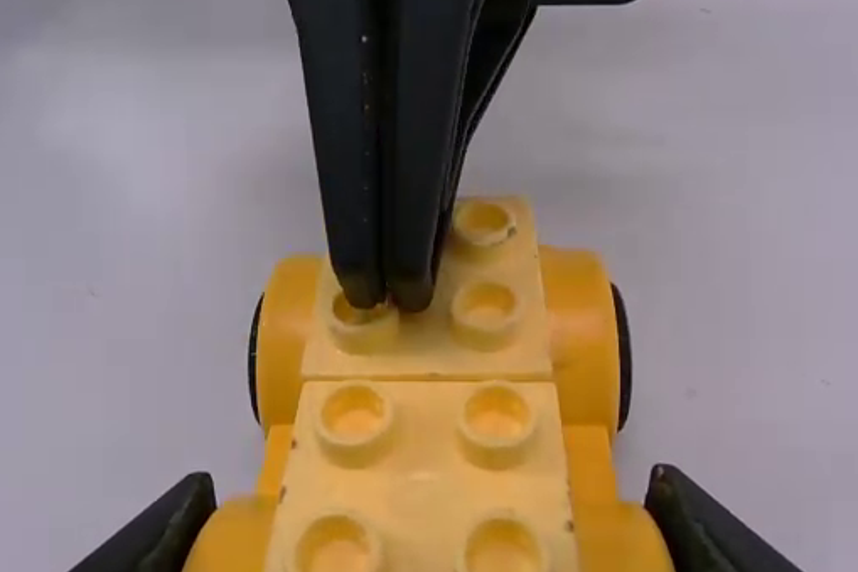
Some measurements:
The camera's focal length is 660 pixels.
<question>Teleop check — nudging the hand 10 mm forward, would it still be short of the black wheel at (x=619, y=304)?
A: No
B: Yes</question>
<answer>B: Yes</answer>
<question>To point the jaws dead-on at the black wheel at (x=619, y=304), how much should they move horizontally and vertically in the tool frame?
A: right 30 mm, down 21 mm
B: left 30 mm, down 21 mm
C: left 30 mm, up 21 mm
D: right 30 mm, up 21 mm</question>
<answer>D: right 30 mm, up 21 mm</answer>
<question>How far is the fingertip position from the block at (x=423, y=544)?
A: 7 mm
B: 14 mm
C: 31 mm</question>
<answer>C: 31 mm</answer>
